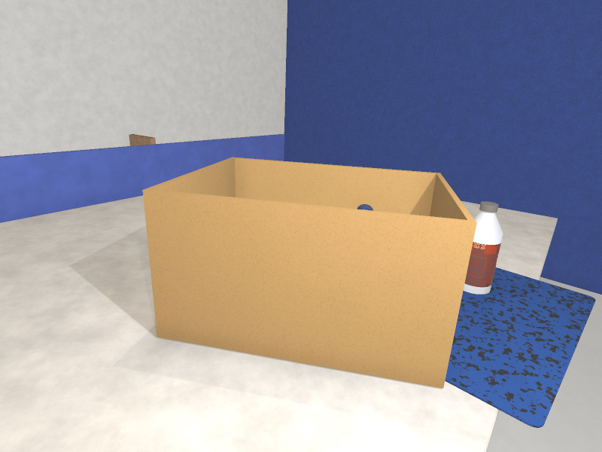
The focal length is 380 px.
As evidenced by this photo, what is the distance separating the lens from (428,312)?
0.448m

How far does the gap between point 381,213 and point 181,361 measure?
0.330 meters

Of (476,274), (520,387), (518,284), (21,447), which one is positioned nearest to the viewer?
(21,447)

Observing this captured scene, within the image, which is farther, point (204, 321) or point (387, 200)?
point (387, 200)

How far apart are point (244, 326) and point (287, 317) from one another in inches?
2.57

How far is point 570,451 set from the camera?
1.454 m

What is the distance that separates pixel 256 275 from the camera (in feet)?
1.583

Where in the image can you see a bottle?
(484,250)

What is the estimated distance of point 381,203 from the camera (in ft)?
2.342

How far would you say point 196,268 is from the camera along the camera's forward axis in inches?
19.64

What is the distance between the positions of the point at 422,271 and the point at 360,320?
0.100 metres

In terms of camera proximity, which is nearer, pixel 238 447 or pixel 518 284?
pixel 238 447

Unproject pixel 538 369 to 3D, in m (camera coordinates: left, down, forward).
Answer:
(-0.326, 0.197, 0.517)

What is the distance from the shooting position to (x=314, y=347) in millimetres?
498

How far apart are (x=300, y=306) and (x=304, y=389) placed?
0.101 metres

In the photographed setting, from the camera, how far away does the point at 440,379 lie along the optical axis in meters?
0.472

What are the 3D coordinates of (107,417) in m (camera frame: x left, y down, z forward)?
(0.214, 0.211, 0.415)

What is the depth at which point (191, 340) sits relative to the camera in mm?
539
